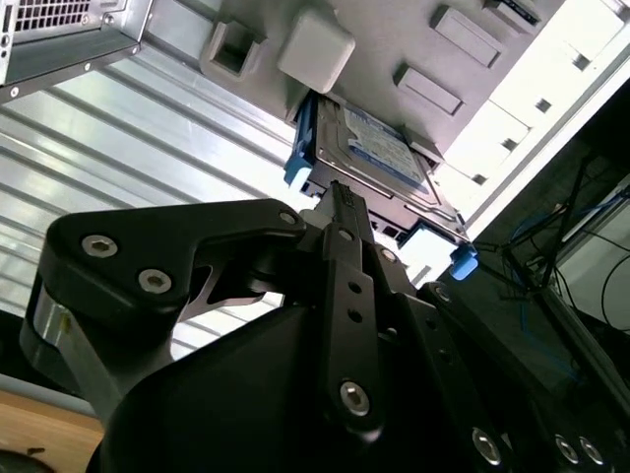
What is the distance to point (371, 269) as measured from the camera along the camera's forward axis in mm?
123

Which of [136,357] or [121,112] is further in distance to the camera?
[121,112]

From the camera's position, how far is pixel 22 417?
0.783 meters

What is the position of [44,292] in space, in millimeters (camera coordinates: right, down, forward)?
(-54, 12, 77)

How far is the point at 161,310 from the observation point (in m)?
0.072

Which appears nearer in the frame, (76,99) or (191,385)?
(191,385)

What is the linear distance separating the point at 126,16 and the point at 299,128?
15.7 centimetres

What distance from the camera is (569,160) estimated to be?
3.824 ft

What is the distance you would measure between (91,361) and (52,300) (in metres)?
0.015

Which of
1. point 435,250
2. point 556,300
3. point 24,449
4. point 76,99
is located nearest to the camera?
point 435,250

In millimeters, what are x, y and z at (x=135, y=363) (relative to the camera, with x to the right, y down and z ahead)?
(-33, 24, 72)

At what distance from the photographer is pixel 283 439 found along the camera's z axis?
6.2cm

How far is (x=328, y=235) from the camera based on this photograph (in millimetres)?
121

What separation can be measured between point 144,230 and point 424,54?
27.9cm

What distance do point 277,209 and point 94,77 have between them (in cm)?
28.7

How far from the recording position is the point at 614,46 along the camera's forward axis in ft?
0.986

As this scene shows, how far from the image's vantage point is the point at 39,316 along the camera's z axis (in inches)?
3.19

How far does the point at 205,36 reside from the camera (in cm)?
30.0

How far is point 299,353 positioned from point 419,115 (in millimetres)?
285

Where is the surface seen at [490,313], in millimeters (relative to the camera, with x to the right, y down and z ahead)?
(683, 311, 1499)

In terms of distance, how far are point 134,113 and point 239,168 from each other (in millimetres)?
100

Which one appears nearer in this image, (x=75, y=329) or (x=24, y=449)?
(x=75, y=329)

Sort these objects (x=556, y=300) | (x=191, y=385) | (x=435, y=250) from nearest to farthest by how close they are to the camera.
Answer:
(x=191, y=385) < (x=435, y=250) < (x=556, y=300)
